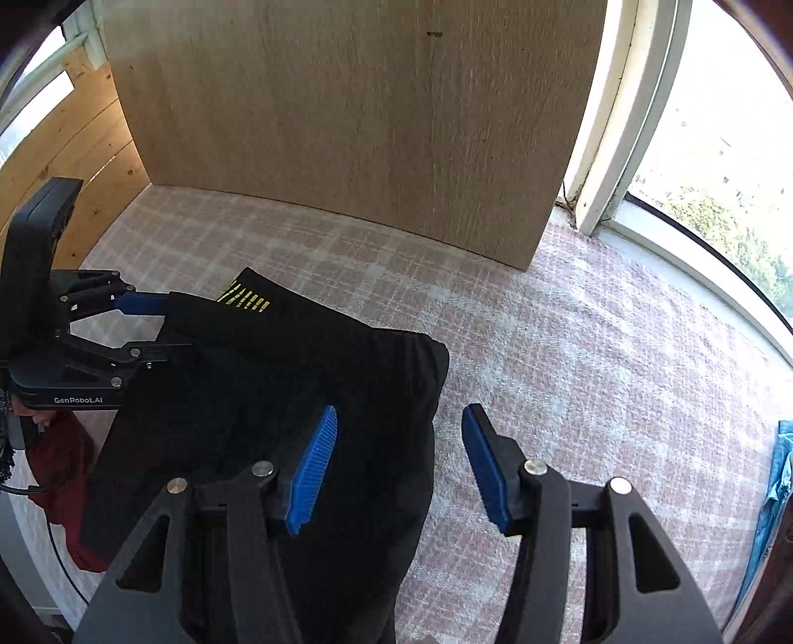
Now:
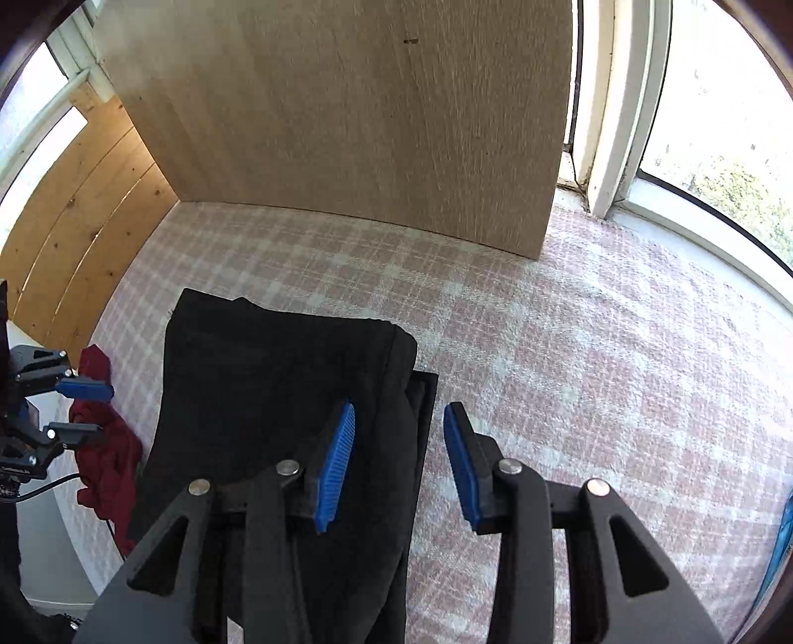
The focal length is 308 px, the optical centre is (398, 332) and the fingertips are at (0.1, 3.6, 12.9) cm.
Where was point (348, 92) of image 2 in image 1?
[357, 82]
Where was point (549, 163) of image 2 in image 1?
[555, 173]
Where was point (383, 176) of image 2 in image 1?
[377, 172]
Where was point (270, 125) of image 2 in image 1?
[267, 110]
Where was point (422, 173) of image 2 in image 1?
[419, 173]
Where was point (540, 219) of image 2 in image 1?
[535, 229]
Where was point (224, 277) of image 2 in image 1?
[192, 266]
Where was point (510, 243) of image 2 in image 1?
[500, 252]
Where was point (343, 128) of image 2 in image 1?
[344, 119]
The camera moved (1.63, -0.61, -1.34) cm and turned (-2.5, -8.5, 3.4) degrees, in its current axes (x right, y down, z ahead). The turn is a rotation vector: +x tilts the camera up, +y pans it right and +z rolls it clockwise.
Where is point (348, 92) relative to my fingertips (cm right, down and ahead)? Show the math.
Same point in image 1: (357, 82)
Lens distortion: too large to triangulate
Estimated depth ≈ 14.3 cm
Right of the camera ≈ -3.0 cm
Down from the camera ≈ -14.6 cm
From the fingertips = (right, down, depth) − fingertips = (-3.0, -14.6, 14.3) − (0.1, 3.6, 12.9) = (-3.1, -18.2, 1.4) cm
Is that point where the fingertips would close? no
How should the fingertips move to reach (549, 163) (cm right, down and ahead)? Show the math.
Same point in image 1: (555, 173)
Lens distortion: large, but it mostly cancels out here
Without the rotation = (555, 173) rotated by (2.5, 8.5, -3.4) degrees = (611, 128)
Shift in x = 611 − 549 = 62 px
Pixels from centre = 611 − 398 = 213 px
Depth = (focal length × move right − pixels from centre × move ahead) ÷ shift = (308 × 1.63 − 213 × (-1.34)) ÷ 62 = (502.04 − (-285.42)) ÷ 62 = 787.46 ÷ 62 = 12.7 cm
Right of the camera ≈ 7.8 cm
Down from the camera ≈ -8.8 cm
From the fingertips = (right, down, depth) − fingertips = (7.8, -8.8, 12.7) − (0.1, 3.6, 12.9) = (7.7, -12.4, -0.2) cm
Is that point where the fingertips would close? no
